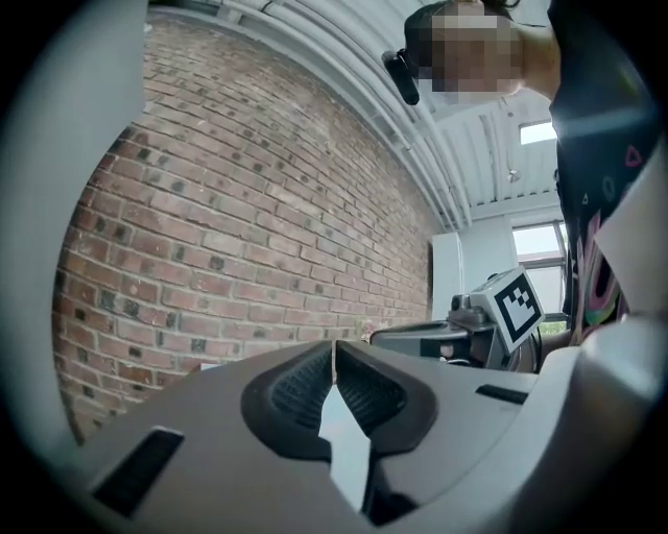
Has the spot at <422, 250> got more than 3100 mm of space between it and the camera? No.
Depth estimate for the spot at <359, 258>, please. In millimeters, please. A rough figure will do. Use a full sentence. The distance from the camera to the spot at <359, 258> is 809 mm.
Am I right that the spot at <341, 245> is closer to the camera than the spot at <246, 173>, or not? No.
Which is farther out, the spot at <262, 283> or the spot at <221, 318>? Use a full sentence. Looking at the spot at <262, 283> and the spot at <221, 318>, the one further back is the spot at <262, 283>.
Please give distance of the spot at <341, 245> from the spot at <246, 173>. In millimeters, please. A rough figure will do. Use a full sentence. The distance separating the spot at <341, 245> and the spot at <246, 173> is roughly 488 mm.
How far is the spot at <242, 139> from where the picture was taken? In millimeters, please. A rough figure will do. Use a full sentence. The camera depth at the spot at <242, 139> is 444 mm.
